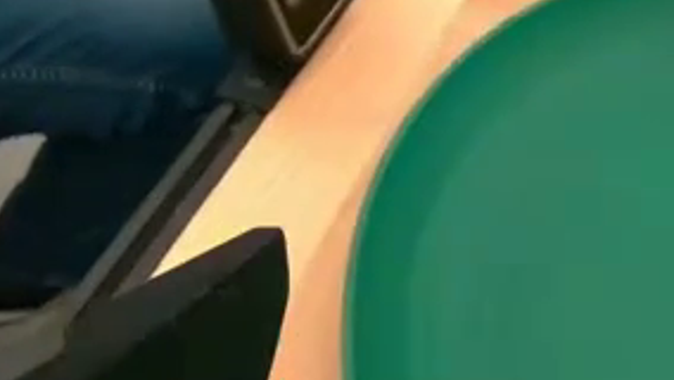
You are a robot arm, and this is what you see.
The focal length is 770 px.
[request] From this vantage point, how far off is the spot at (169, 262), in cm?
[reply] It's roughly 24.7 centimetres from the lens.
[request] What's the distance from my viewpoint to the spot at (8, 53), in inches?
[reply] About 15.4 inches.
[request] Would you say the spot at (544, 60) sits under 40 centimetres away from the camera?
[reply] Yes
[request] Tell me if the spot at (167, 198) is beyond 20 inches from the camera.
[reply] No
